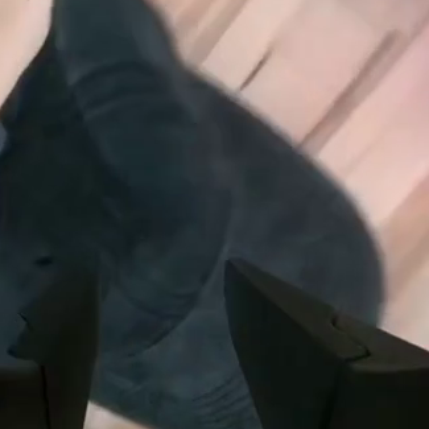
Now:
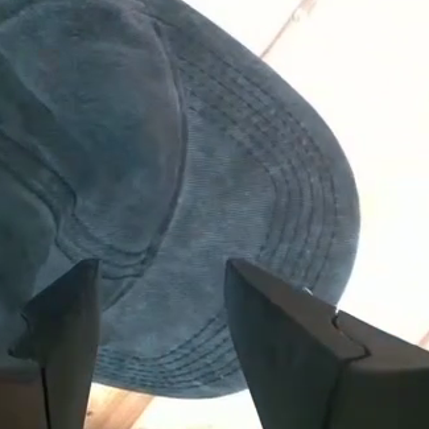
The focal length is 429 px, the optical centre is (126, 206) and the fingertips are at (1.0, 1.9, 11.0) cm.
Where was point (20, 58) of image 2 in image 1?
[104, 135]
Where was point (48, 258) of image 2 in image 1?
[107, 294]
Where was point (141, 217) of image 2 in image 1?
[187, 268]
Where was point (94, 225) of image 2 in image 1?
[147, 269]
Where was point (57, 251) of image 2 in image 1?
[116, 289]
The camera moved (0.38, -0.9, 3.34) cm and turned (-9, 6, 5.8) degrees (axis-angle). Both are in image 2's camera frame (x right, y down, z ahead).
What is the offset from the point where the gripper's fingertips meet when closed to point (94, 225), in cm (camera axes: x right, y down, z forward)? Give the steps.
Same point in image 1: (147, 269)
Lens distortion: small
Corrected for the turn = (147, 269) rotated by (9, -6, -5.8) degrees = (105, 201)
Parallax in y = 201 - 225 = -24 px
Pixels from centre = 201 - 206 = -5 px
Depth = (focal length * move down - pixels from centre * move ahead) / parallax = (429 * (-0.9) - (-5) * 3.34) / (-24) = (-386.1 - (-16.7)) / (-24) = -369.4 / (-24) = 15.4 cm
Right of the camera = (x - centre x) * depth / focal length = (94 - 126) * 15.4 / 429 = -1.1 cm
Down from the camera = (y - centre y) * depth / focal length = (225 - 206) * 15.4 / 429 = 0.7 cm
From the fingertips = (right, down, depth) - fingertips = (-1.1, 0.7, 15.4) - (1.0, 1.9, 11.0) = (-2.1, -1.2, 4.4) cm
Would closing now pinch that exact spot? no
